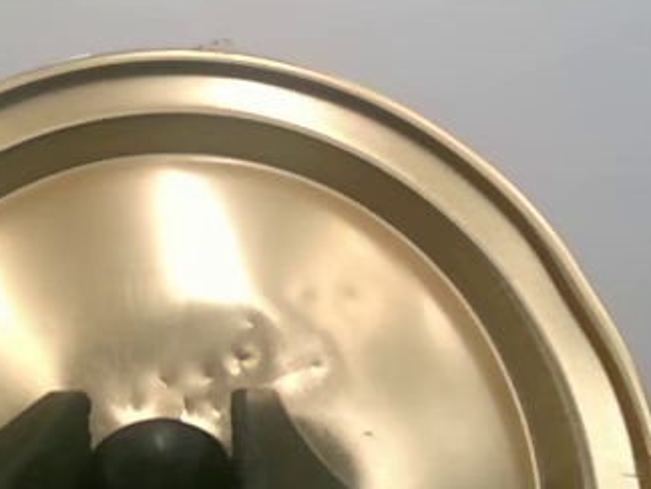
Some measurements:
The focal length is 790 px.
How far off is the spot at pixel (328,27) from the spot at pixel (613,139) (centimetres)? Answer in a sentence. They're about 14.7 cm apart.
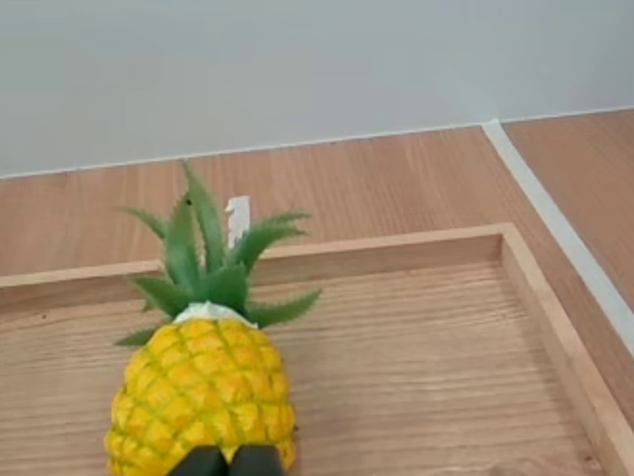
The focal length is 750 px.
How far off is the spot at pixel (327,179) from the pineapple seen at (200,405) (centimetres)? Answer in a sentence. They're about 25.2 cm apart.
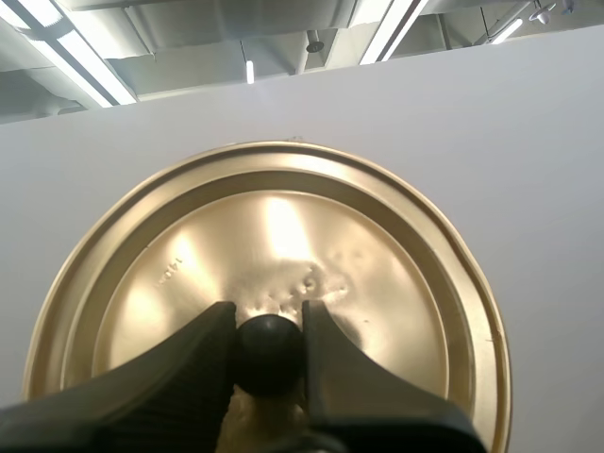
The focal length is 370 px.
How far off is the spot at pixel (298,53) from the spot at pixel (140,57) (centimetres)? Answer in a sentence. They're about 123.6 cm apart.
